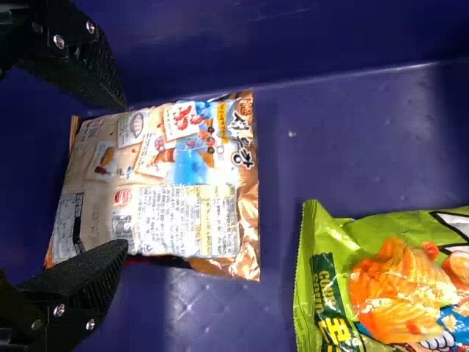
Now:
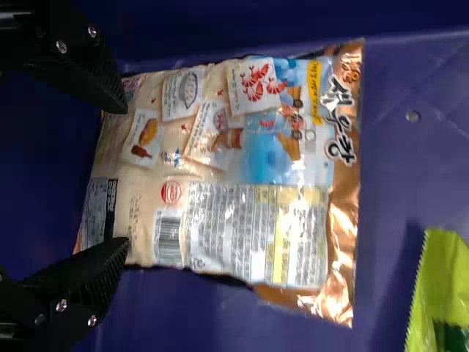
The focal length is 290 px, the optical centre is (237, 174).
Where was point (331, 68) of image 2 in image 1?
[233, 106]
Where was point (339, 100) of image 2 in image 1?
[240, 126]
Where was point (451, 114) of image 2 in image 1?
[313, 129]
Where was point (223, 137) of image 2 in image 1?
[161, 155]
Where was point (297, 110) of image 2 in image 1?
[211, 134]
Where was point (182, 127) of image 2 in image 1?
[133, 151]
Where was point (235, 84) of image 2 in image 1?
[169, 119]
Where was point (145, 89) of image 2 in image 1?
[105, 127]
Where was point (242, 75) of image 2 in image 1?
[173, 113]
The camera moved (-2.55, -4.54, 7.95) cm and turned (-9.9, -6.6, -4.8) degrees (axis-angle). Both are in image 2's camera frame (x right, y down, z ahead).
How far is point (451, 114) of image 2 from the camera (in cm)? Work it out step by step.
In image 1: (313, 129)
Lens distortion: small
With the camera's turn undone = (313, 129) rotated by (9.9, 6.6, 4.8) degrees = (360, 81)
Parallax in x = 360 - 451 = -91 px
Pixels from centre = 360 - 237 = 123 px
Depth = (focal length * move right - pixels from centre * move ahead) / parallax = (290 * (-2.55) - 123 * 7.95) / (-91) = (-739.5 - 977.85) / (-91) = -1717.35 / (-91) = 18.9 cm
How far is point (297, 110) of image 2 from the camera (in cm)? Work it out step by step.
In image 1: (211, 134)
Lens distortion: small
With the camera's turn undone = (211, 134) rotated by (9.9, 6.6, 4.8) degrees = (250, 81)
Parallax in x = 250 - 297 = -47 px
Pixels from centre = 250 - 237 = 13 px
Depth = (focal length * move right - pixels from centre * move ahead) / parallax = (290 * (-2.55) - 13 * 7.95) / (-47) = (-739.5 - 103.35) / (-47) = -842.85 / (-47) = 17.9 cm
